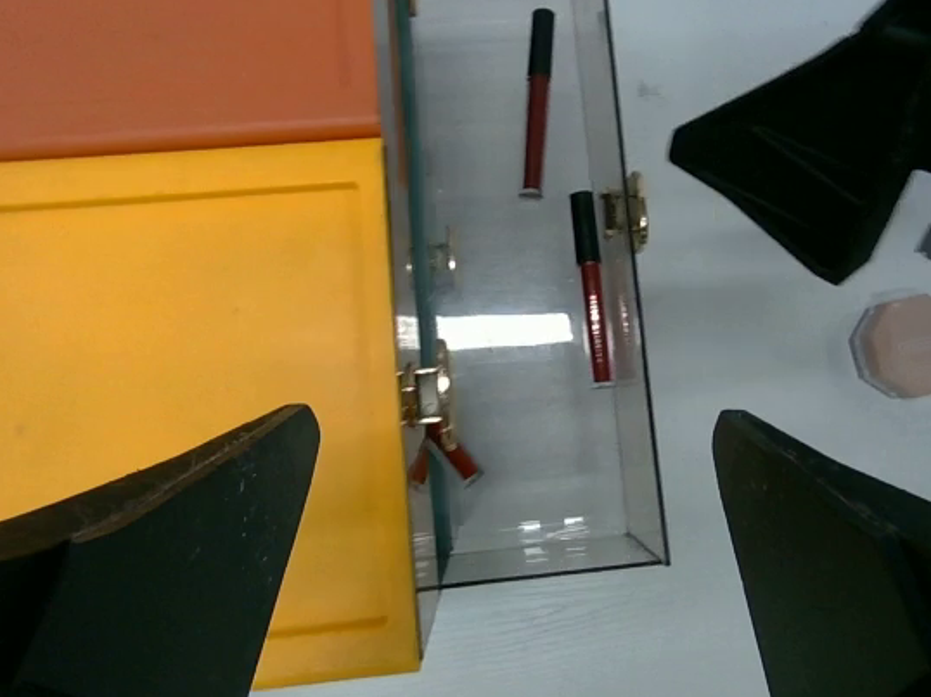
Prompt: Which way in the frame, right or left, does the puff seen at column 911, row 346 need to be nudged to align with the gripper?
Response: Left.

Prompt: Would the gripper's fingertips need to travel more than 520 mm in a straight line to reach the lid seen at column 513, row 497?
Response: No.

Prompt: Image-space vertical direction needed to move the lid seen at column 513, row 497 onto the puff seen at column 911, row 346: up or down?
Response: Up.

